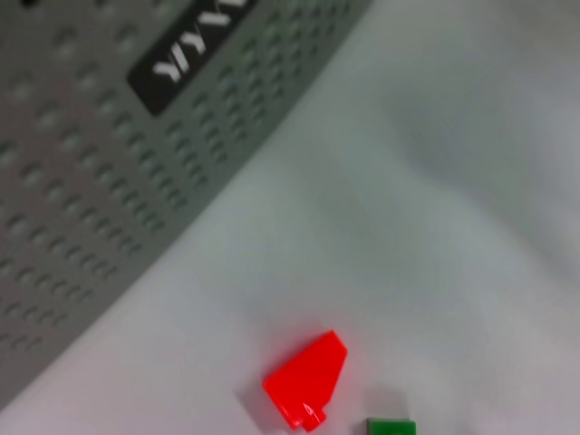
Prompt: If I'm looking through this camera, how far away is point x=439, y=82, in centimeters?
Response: 23.3

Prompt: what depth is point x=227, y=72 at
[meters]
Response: 0.149

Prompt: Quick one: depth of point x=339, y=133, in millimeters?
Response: 228

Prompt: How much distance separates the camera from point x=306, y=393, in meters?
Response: 0.192

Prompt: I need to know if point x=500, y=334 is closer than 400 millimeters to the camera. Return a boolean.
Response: True

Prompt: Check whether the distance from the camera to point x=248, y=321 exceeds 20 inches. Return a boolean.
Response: False

